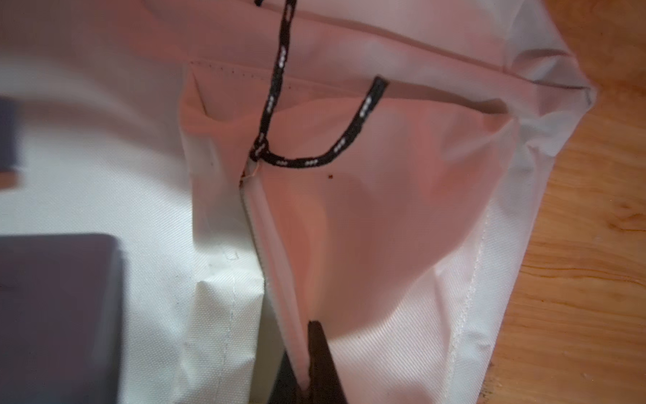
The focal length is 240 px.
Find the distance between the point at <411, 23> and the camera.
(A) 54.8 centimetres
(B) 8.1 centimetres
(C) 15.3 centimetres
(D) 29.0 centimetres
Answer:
(C) 15.3 centimetres
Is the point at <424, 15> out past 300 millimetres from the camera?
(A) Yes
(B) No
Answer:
(B) No
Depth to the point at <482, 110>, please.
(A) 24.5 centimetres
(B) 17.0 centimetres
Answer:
(B) 17.0 centimetres
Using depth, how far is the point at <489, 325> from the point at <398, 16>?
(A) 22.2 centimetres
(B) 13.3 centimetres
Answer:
(A) 22.2 centimetres
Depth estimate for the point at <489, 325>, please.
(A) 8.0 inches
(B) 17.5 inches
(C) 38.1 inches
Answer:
(A) 8.0 inches
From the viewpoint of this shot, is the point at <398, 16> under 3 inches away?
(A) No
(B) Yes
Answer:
(A) No
